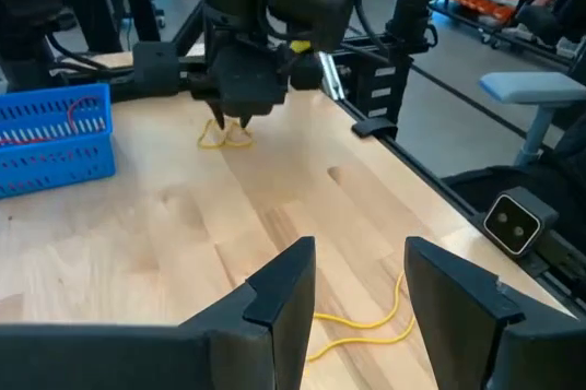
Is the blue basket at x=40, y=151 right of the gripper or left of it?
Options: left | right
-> left
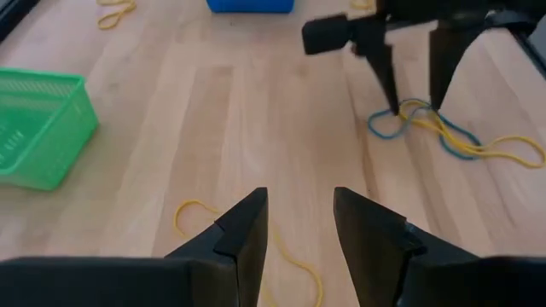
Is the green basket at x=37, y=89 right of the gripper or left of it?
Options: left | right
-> left
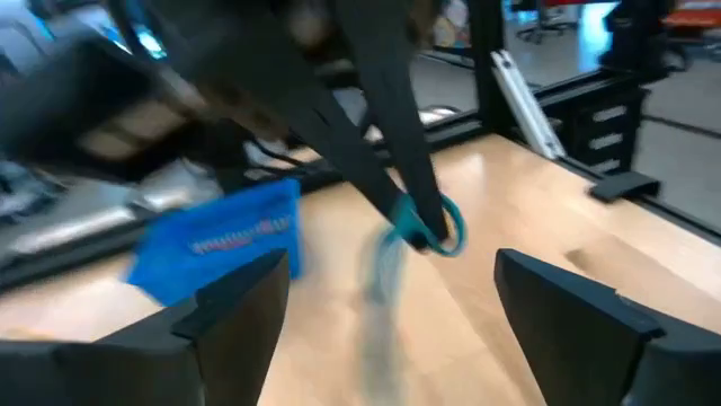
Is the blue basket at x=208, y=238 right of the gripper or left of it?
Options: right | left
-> left
